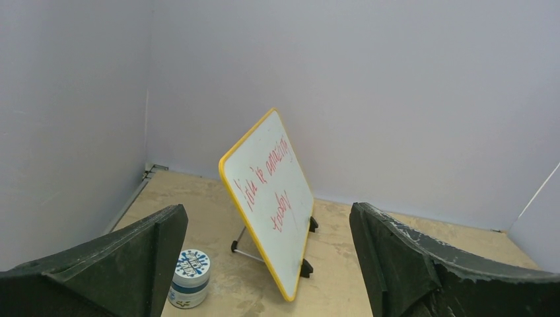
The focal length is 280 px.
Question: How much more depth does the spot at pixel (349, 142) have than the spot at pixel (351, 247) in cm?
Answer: 10.4 cm.

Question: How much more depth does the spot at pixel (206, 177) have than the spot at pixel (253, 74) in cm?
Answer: 12.8 cm.

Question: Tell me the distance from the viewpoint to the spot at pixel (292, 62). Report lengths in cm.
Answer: 67.9 cm.

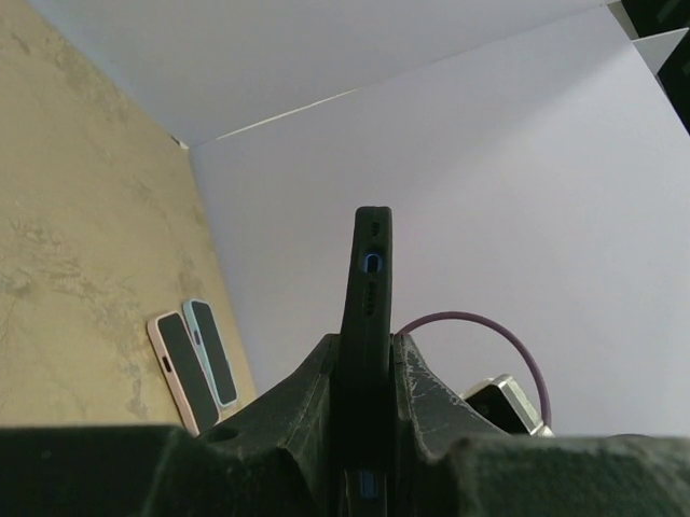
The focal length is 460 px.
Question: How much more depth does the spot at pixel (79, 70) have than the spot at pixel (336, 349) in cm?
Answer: 48.5 cm.

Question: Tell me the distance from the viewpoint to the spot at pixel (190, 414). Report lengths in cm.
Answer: 53.5 cm.

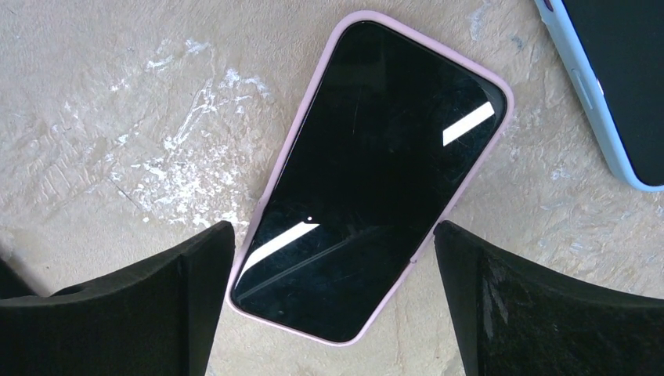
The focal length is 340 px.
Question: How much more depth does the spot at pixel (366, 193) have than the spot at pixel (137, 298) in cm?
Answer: 6.9 cm.

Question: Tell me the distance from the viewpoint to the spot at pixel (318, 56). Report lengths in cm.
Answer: 13.3 cm.

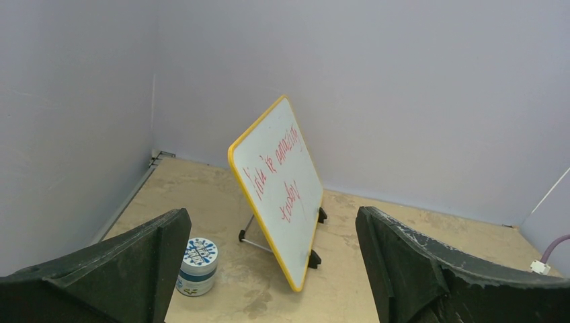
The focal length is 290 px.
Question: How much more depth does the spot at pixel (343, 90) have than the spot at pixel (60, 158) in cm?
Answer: 31.0 cm.

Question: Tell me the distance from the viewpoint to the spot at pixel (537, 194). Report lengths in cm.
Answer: 88.4 cm.

